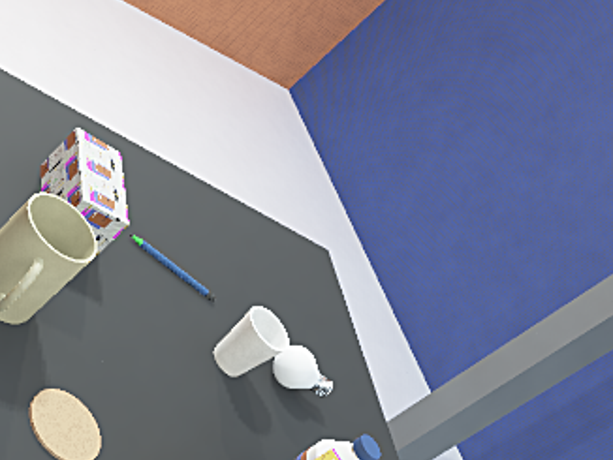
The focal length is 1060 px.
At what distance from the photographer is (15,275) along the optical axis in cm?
101.9

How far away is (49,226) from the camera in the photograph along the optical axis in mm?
1084

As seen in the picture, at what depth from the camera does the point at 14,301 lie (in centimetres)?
99.2

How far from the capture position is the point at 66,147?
1.25m

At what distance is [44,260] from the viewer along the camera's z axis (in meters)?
1.01

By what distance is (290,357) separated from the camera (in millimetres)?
1365
